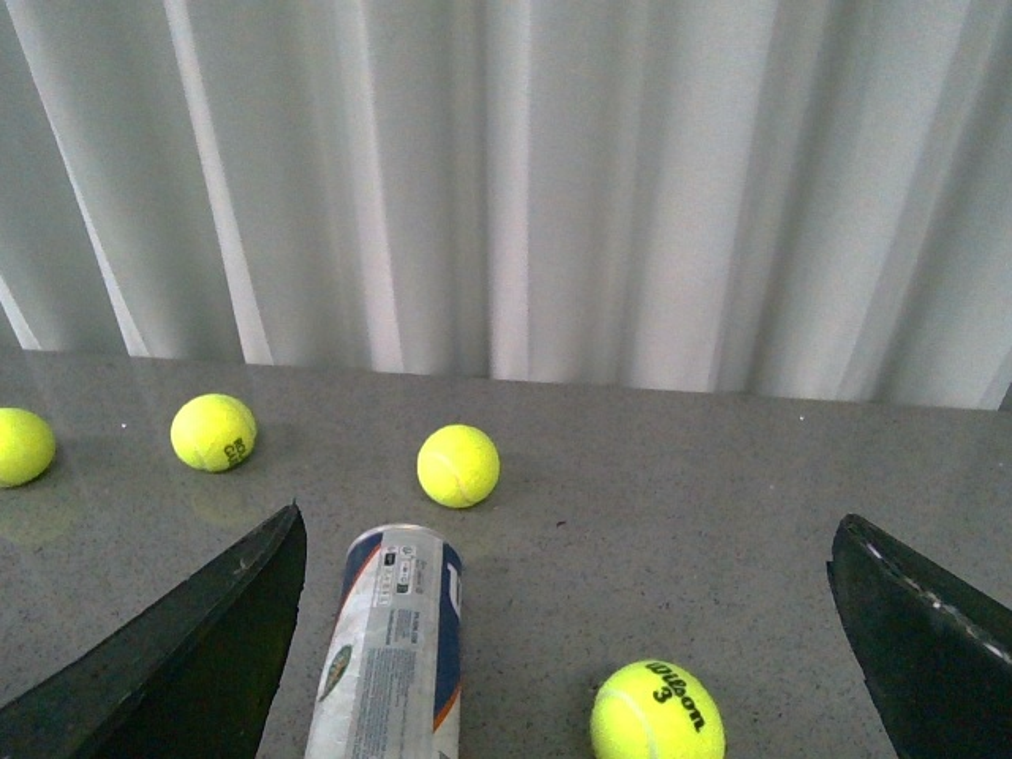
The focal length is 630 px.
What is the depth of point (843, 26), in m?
0.54
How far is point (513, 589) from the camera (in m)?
0.45
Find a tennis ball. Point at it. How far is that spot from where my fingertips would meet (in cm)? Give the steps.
Where the fingertips would meet: pixel (556, 528), depth ~ 10.0 cm
Tennis ball: pixel (658, 712), depth ~ 30.6 cm
Forward = object depth - fingertip depth = 30.6 - 10.0 = 20.6 cm
Right of the fingertips ~ 6.6 cm
Down from the fingertips ~ 13.7 cm
Distance = sqrt(forward**2 + right**2 + down**2) = sqrt(20.6**2 + 6.6**2 + 13.7**2) = 25.6 cm
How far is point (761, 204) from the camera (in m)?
0.62
